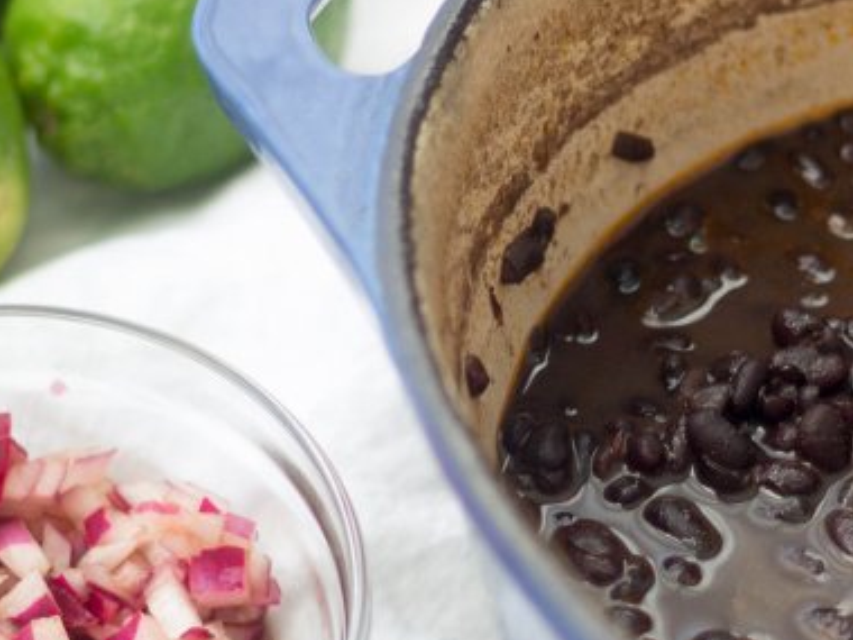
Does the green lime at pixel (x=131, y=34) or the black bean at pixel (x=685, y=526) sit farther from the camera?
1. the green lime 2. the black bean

1

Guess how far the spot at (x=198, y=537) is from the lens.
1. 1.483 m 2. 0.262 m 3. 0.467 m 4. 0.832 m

3

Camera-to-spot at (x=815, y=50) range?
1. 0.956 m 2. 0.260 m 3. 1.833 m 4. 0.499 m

4

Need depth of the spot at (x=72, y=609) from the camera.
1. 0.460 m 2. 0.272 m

1

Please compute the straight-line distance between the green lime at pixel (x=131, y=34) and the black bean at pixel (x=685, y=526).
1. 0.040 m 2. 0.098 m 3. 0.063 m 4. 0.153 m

4

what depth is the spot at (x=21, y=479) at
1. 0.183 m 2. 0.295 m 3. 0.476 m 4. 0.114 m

3

